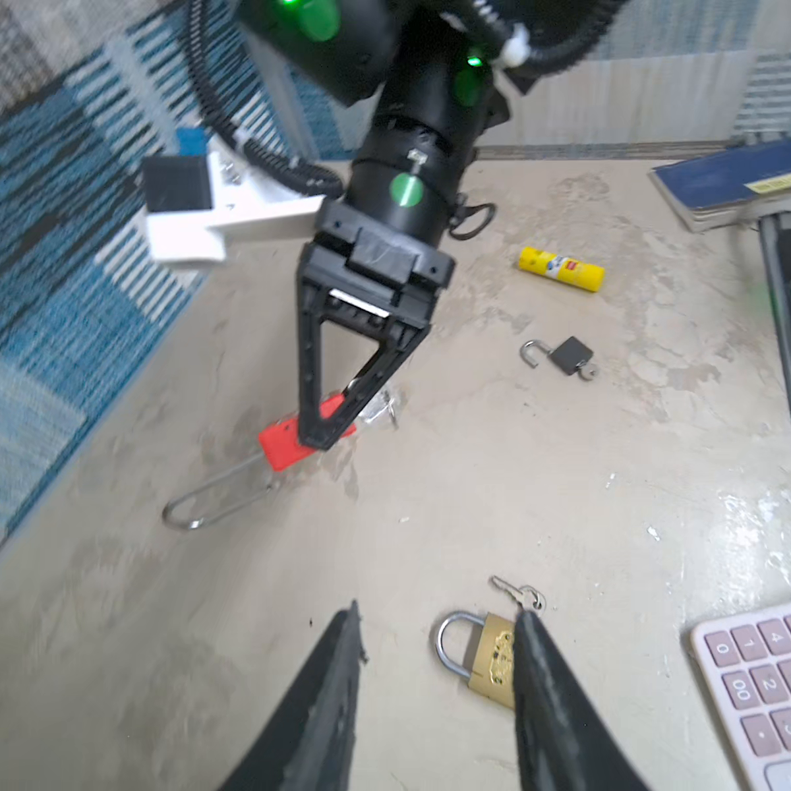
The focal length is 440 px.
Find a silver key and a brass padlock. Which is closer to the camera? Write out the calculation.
Silver key: pixel (521, 597), depth ≈ 33.9 cm
Brass padlock: pixel (490, 677), depth ≈ 30.3 cm
Compare the depths: 30.3 < 33.9
Closer to the camera: brass padlock
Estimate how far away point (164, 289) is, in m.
0.62
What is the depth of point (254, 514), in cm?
42.1
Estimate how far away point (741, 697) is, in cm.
27.5
